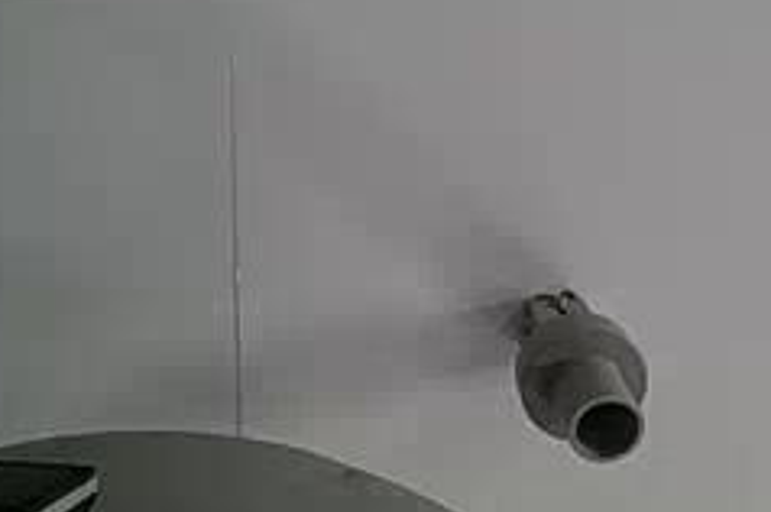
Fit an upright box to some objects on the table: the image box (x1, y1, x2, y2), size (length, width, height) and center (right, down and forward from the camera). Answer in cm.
gray metal pipe fitting: [515, 292, 648, 463], [6.4, 5.6, 11.3], [10.3, 5.9, 38.7] cm

